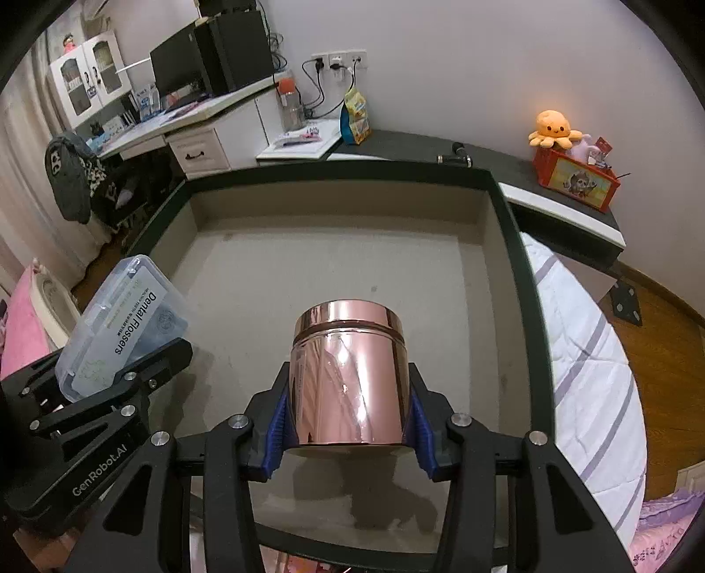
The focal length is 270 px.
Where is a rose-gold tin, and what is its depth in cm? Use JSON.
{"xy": [348, 370], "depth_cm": 8.7}
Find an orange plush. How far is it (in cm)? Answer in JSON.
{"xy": [549, 128], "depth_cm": 58.4}
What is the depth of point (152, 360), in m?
0.112
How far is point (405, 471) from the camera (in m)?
0.120
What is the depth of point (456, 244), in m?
0.200
